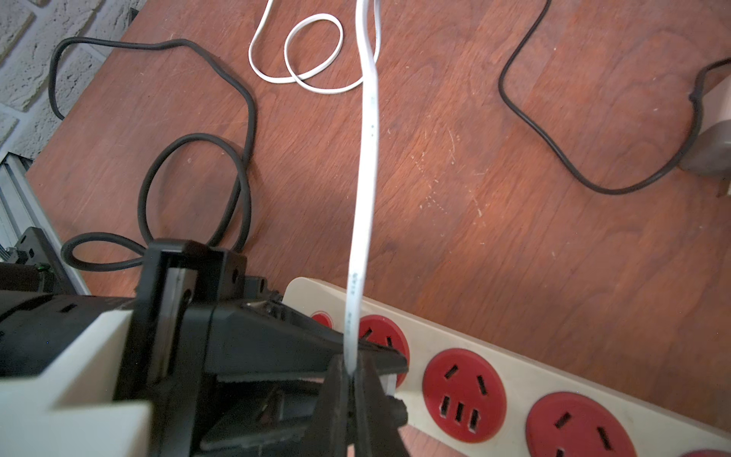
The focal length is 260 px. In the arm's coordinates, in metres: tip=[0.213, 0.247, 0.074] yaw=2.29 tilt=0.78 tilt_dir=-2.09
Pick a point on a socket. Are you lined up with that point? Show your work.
Socket: at (463, 389)
Spot straight below the gripper: (381, 350)
Gap right in the image ≈ 0.038 m
Gap up in the image ≈ -0.014 m
Image right, in the arm's axes = (cos(yaw), sin(yaw)) = (cos(2.29), sin(2.29)) = (-0.659, 0.752)
Image up, in the arm's axes = (-sin(yaw), cos(yaw)) = (-0.752, -0.659)
Move = gap right × image right + gap up × image up = 0.038 × (-0.659, 0.752) + (-0.014) × (-0.752, -0.659) = (-0.015, 0.038) m
New position = tip + move = (0.213, 0.247) + (-0.015, 0.038) = (0.198, 0.285) m
Length of the move = √((-0.015)² + 0.038²) = 0.041 m
Lined up (within 0.02 m)? 0.041 ≥ 0.02, so no
